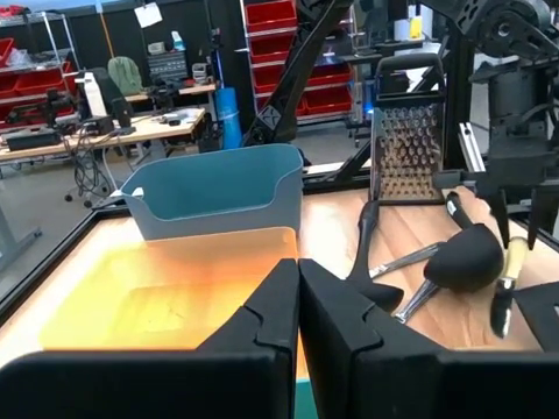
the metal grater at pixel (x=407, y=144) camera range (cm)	67.0
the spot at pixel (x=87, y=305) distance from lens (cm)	44.5
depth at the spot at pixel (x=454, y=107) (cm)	72.1
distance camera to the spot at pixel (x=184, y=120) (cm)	236.4
